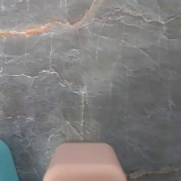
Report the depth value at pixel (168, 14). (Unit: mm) about 131 millimeters
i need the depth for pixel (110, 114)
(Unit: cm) about 13.4 centimeters
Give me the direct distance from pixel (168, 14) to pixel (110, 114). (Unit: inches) about 2.5 inches
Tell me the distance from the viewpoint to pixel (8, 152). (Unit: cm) about 13.8 centimeters
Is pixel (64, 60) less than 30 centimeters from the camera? yes
